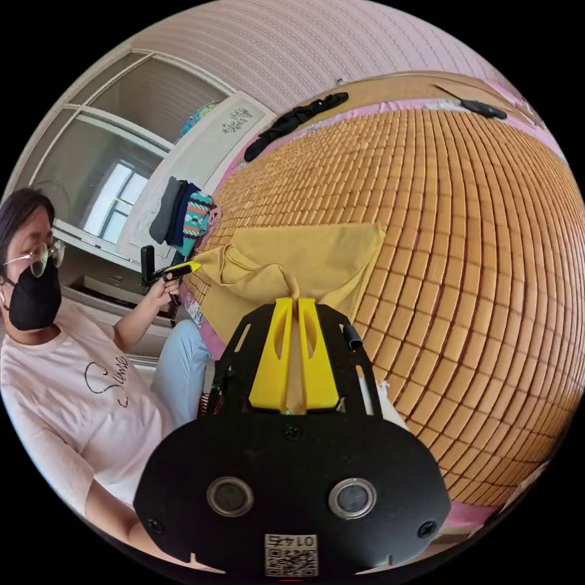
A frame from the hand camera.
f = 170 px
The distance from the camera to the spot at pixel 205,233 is 29.3 inches.
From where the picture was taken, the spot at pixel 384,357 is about 6.9 inches away.
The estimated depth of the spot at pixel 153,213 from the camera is 35.9 inches.
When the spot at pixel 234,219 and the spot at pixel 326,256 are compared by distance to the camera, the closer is the spot at pixel 326,256.
